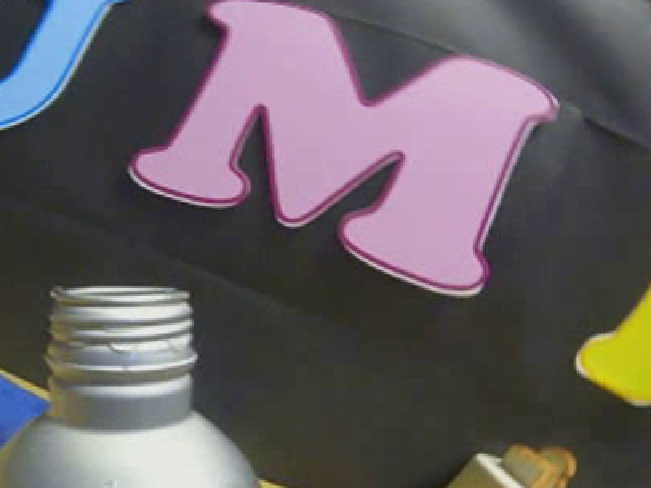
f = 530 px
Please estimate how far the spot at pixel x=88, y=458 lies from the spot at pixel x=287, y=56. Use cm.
48.7cm
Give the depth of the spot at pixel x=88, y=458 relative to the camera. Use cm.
7.3cm
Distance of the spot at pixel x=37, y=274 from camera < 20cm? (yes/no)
no
